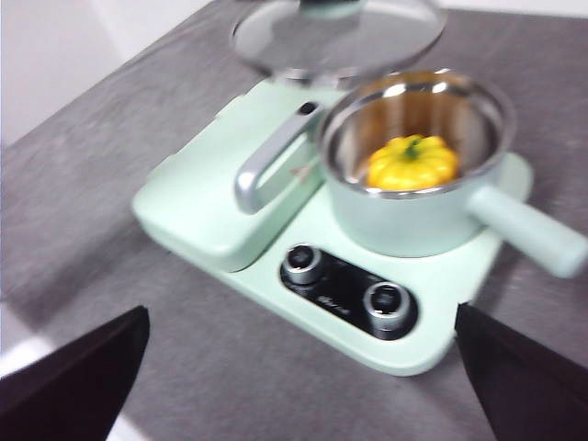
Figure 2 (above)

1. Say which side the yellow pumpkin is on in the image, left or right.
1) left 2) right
2
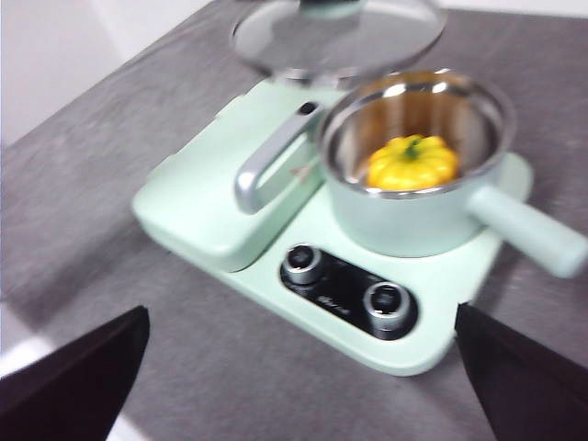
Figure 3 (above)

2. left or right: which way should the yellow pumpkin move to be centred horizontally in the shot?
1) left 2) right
1
